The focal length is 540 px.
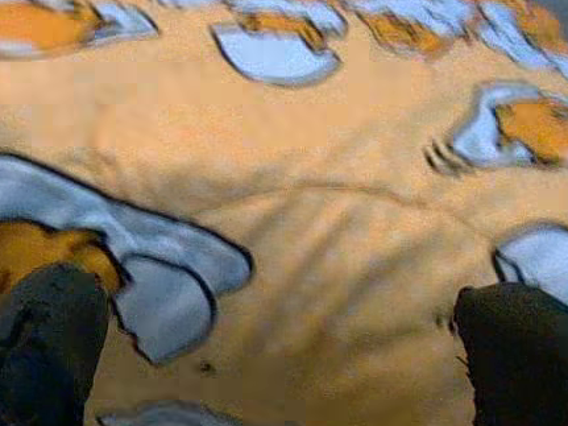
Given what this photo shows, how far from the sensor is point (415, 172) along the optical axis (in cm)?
45.4

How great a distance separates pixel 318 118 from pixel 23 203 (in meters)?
0.253

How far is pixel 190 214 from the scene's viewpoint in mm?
390

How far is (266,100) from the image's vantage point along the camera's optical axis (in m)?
0.471

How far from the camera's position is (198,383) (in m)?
0.444

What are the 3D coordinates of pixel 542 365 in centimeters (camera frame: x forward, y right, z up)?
(8.0, 3.8, -2.3)

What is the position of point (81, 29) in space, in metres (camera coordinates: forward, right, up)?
(0.473, -0.184, 0.165)

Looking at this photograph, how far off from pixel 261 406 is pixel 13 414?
0.419m

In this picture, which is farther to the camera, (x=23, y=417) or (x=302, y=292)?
(x=302, y=292)

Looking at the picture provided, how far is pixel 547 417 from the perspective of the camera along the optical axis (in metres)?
0.077

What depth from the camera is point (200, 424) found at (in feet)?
1.584

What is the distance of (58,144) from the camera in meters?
0.384

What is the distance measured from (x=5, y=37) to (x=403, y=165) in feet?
1.142

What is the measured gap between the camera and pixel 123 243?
15.24 inches

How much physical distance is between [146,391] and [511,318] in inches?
16.86

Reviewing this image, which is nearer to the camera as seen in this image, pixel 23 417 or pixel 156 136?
pixel 23 417

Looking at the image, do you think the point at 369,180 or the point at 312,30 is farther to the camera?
the point at 312,30
